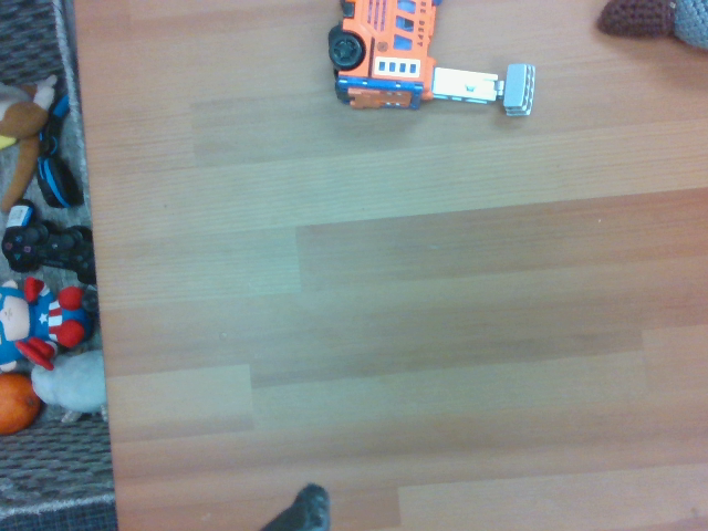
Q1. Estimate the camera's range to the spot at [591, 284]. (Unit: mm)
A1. It's roughly 419 mm from the lens.

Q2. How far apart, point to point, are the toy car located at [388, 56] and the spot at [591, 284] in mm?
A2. Roughly 187 mm in a straight line.

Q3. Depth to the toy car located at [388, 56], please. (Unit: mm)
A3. 397 mm, roughly.

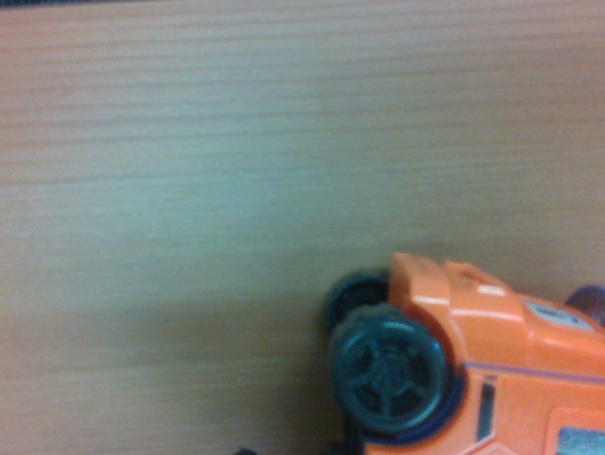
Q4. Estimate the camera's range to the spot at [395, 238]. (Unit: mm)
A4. It's roughly 176 mm from the lens.

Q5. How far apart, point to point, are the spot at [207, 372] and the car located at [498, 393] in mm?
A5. Roughly 78 mm in a straight line.

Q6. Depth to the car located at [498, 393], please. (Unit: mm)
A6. 124 mm, roughly.

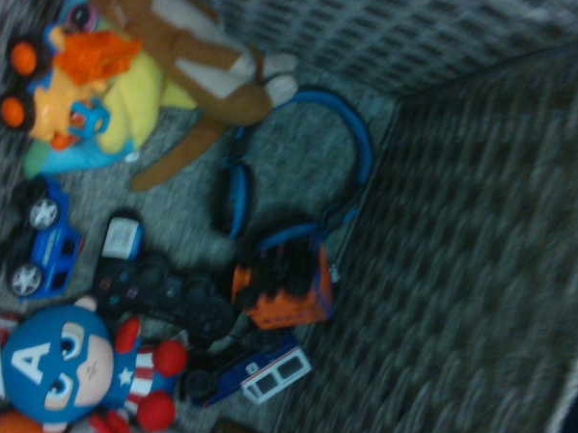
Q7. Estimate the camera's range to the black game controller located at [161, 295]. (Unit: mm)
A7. It's roughly 536 mm from the lens.

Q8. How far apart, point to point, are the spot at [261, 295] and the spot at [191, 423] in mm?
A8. Roughly 194 mm in a straight line.

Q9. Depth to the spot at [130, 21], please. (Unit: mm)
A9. 426 mm, roughly.

